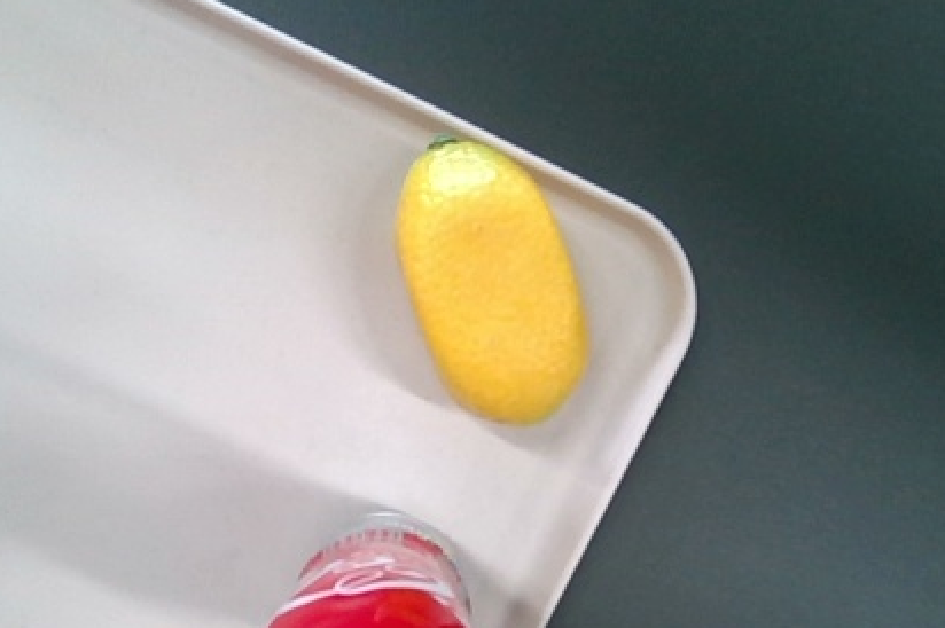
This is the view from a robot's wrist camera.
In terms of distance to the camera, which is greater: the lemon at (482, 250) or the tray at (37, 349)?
tray
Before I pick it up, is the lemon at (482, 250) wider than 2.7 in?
No.
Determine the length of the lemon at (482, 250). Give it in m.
0.086
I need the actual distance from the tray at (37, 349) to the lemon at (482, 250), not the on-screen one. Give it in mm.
152
